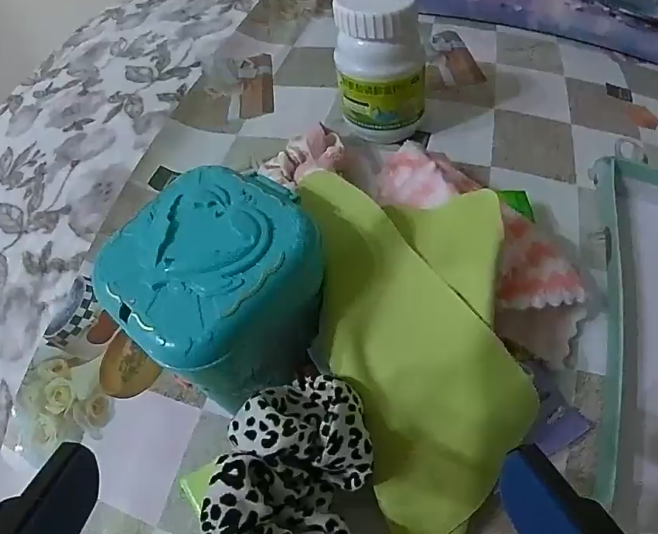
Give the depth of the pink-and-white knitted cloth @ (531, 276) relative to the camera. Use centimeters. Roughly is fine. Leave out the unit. 21
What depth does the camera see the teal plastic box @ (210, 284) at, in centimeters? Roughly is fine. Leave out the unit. 16
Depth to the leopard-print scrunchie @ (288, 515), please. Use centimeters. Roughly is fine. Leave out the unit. 15
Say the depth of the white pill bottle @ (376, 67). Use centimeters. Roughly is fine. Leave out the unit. 27
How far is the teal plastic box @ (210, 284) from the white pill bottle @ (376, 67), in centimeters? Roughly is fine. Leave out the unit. 18
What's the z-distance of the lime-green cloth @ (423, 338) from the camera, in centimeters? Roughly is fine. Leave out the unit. 18
